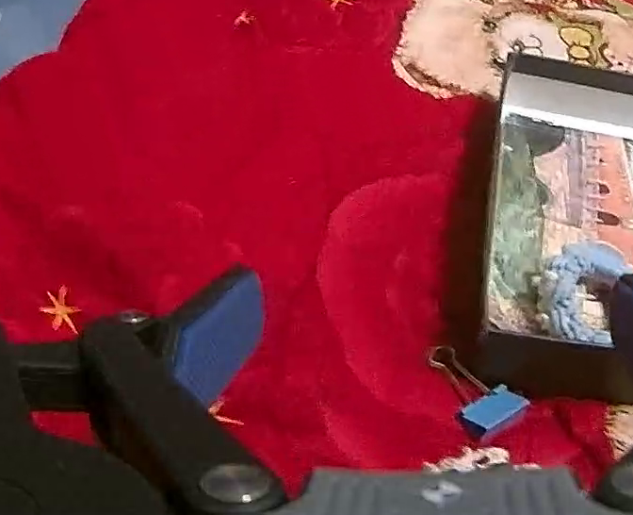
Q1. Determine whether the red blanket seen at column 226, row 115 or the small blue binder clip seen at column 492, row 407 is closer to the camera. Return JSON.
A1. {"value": "small blue binder clip"}

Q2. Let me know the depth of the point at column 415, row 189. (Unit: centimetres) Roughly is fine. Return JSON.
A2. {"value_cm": 37}

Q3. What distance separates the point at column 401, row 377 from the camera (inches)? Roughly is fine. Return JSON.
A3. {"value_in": 11}

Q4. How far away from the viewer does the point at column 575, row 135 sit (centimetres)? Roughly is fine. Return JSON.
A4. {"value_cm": 41}

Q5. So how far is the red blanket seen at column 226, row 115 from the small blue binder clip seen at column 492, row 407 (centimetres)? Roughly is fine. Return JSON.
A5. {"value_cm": 22}

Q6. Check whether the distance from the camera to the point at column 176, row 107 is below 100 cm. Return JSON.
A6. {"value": true}

